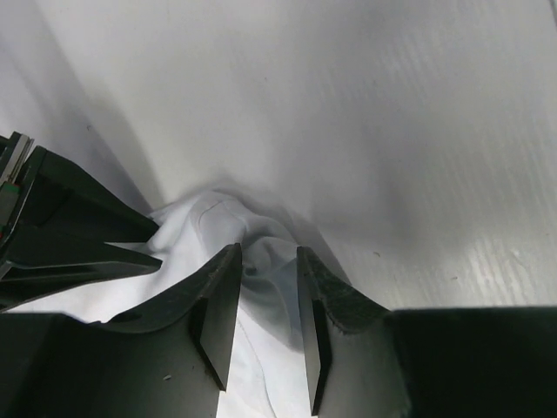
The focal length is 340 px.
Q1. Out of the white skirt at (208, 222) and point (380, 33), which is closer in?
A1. point (380, 33)

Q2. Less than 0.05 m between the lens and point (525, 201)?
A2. No

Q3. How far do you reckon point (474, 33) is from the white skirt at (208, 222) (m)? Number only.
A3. 0.139

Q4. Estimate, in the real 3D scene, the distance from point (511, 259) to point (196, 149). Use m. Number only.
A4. 0.153

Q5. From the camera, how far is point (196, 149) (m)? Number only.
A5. 0.184

